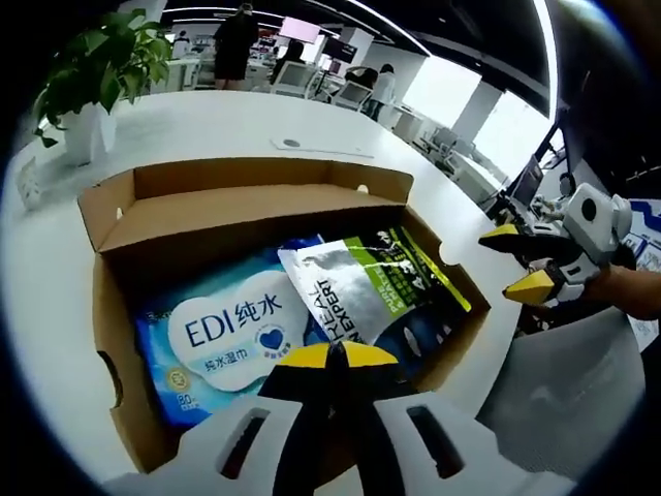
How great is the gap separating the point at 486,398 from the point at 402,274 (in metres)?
0.259

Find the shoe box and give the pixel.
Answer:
(248, 207)

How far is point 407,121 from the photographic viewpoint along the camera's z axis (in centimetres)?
408.9

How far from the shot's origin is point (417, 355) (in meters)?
0.144

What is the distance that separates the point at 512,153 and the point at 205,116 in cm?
518.5

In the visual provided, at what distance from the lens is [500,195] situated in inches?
30.79

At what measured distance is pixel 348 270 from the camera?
0.539 feet

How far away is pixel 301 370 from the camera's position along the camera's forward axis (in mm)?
76

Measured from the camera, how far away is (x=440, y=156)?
12.890ft

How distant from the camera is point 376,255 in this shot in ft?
0.617

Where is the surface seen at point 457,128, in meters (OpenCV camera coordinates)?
(2.752, -2.718, 3.950)

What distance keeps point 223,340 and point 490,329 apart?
0.392 m

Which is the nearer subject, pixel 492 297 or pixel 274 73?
pixel 492 297

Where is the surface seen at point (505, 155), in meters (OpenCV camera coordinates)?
(3.589, -1.947, 3.332)

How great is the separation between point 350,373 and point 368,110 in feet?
13.248

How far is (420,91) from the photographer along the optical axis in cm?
423.9

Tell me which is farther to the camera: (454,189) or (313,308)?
(454,189)

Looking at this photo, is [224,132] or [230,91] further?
[230,91]
